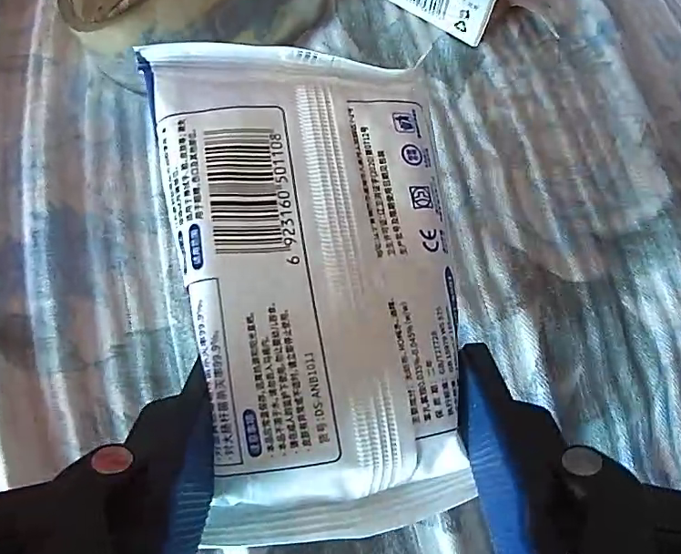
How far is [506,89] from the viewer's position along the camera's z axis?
19.9 centimetres

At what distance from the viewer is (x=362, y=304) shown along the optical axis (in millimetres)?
110

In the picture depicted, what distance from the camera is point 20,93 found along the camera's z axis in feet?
0.600

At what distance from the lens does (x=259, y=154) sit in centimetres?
11.3

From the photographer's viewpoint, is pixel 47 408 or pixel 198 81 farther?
pixel 47 408

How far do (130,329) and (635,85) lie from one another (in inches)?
8.52

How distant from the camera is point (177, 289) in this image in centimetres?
16.2

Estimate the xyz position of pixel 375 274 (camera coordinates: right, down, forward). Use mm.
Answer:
(7, 0, 113)

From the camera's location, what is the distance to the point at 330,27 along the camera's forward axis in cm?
20.1

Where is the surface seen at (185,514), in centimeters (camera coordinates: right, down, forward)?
(-2.4, 3.7, 7.9)

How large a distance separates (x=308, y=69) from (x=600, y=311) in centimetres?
12.0

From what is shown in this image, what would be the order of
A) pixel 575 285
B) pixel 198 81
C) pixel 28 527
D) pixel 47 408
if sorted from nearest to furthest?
pixel 28 527, pixel 198 81, pixel 47 408, pixel 575 285

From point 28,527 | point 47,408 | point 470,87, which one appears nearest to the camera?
point 28,527

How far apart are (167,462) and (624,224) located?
0.169 m

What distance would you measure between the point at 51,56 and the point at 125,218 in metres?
0.086

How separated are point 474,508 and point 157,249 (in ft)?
0.396

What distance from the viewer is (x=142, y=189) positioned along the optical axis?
0.568ft

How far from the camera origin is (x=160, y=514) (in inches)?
2.87

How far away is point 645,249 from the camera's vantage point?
7.01 inches

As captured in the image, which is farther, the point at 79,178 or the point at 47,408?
the point at 79,178

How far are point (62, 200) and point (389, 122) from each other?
115mm

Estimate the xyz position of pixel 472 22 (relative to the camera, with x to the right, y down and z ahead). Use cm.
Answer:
(5.1, -9.6, 19.4)
